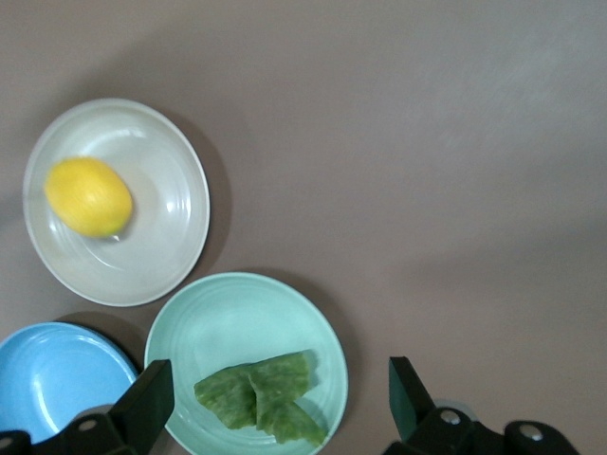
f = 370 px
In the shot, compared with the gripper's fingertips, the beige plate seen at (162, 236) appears higher.
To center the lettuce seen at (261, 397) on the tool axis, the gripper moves 2.9 centimetres to the left and 11.5 centimetres down.
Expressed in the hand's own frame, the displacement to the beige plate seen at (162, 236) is 12.7 centimetres to the left, 3.0 centimetres up and 19.8 centimetres forward.
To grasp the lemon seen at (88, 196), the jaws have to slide left.
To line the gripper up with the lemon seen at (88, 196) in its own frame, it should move 17.7 centimetres to the left and 7.0 centimetres up.
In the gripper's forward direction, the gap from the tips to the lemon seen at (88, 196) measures 16.4 centimetres.
